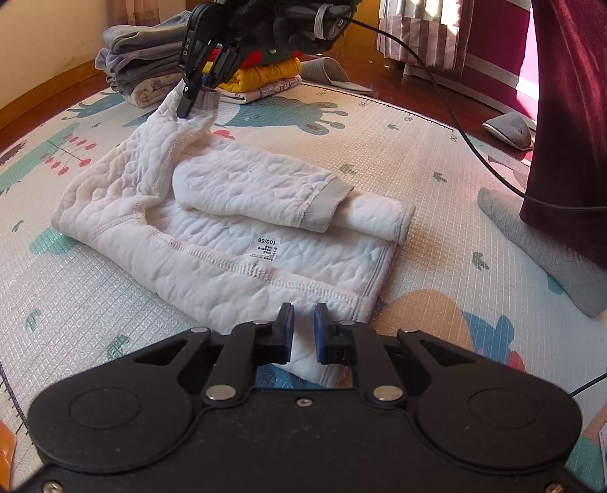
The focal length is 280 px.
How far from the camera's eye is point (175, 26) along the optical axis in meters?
0.444

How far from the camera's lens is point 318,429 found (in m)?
0.049

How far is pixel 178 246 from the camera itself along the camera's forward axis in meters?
0.204

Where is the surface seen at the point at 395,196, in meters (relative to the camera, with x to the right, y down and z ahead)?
(0.107, -0.056, 0.319)

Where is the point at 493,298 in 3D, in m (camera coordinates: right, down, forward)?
(0.182, 0.052, 0.225)

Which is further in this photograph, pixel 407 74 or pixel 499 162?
pixel 407 74

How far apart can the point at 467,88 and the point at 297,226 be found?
3.465ft

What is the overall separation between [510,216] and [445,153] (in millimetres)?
182

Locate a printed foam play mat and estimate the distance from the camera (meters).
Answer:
(417, 151), 0.410 meters

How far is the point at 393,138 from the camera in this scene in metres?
0.433

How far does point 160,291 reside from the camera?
195 mm

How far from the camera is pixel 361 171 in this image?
349 millimetres

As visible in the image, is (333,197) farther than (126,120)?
No

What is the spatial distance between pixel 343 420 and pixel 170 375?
44mm

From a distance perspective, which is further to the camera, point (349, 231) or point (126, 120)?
point (126, 120)

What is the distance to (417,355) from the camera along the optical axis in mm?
75

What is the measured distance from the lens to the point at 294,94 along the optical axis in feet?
1.823

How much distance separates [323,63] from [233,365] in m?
0.735
